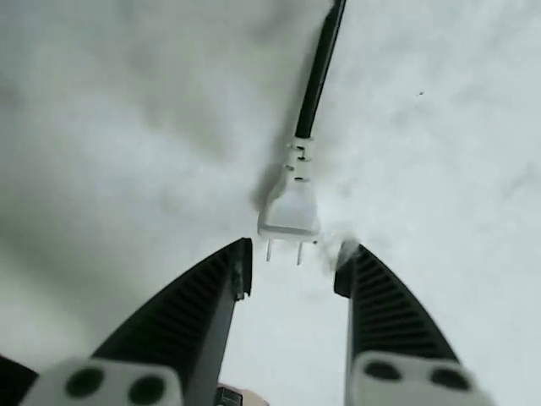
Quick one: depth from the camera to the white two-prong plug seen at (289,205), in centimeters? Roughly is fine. Looking through the camera, the white two-prong plug seen at (289,205) is about 15 centimetres away.
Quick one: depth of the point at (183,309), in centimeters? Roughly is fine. Looking through the camera, the point at (183,309) is about 10 centimetres away.
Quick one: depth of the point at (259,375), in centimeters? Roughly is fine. Looking through the camera, the point at (259,375) is about 20 centimetres away.
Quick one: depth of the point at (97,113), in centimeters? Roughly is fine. Looking through the camera, the point at (97,113) is about 14 centimetres away.
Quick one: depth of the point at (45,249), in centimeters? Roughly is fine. Looking through the camera, the point at (45,249) is about 17 centimetres away.
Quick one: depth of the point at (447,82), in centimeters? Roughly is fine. Looking through the camera, the point at (447,82) is about 13 centimetres away.
